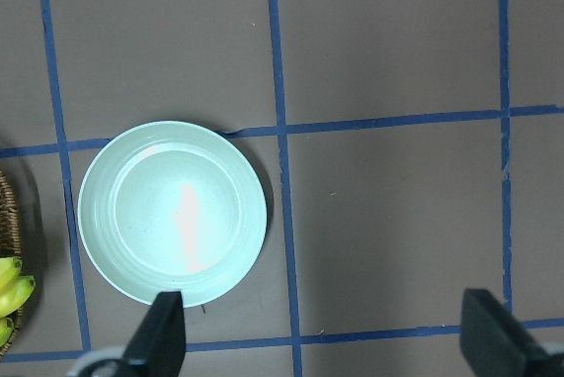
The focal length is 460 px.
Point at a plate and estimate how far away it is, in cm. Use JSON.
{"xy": [174, 215], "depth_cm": 50.1}
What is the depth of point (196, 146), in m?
0.488
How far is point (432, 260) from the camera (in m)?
0.510
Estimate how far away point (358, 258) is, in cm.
51.0
